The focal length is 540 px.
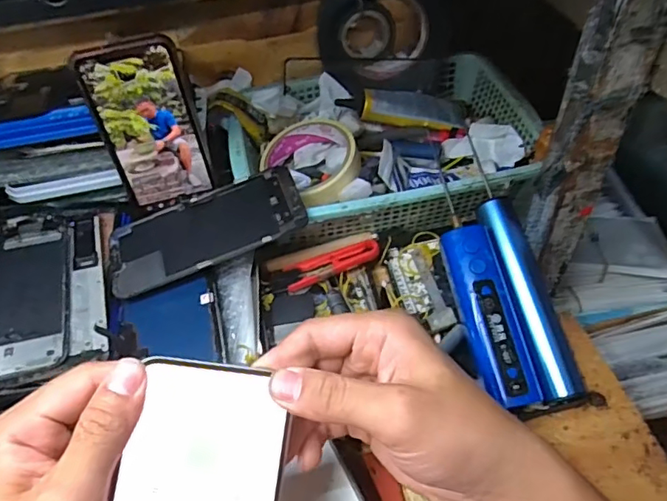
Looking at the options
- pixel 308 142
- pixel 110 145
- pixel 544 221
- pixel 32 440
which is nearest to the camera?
pixel 32 440

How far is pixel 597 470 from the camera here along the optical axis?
350 millimetres

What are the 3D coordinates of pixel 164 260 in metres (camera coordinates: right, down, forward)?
(-0.128, 0.008, 0.406)

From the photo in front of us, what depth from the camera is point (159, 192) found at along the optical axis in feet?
1.516

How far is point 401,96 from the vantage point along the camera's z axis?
1.681 feet

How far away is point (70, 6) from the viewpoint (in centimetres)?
37.0

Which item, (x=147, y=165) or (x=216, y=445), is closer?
(x=216, y=445)

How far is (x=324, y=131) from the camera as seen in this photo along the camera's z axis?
49.8 cm

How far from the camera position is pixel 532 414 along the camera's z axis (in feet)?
1.208

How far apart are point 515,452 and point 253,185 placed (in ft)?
0.934

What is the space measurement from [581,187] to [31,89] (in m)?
0.435

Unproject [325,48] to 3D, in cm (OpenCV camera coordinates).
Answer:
(-0.8, -18.7, 49.7)

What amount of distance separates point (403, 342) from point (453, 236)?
0.501ft

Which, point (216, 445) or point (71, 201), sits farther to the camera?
point (71, 201)

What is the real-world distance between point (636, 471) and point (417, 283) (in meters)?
0.200

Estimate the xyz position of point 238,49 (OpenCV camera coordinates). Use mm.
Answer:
(-87, -184, 492)

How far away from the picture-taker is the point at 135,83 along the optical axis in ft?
1.319

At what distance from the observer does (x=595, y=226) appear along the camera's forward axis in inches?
21.94

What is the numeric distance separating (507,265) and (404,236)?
0.349 ft

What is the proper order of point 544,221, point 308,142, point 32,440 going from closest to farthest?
1. point 32,440
2. point 544,221
3. point 308,142

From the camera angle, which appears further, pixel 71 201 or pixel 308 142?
pixel 308 142

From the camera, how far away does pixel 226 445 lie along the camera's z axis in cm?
25.4

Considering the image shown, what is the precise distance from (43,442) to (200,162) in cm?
27.4
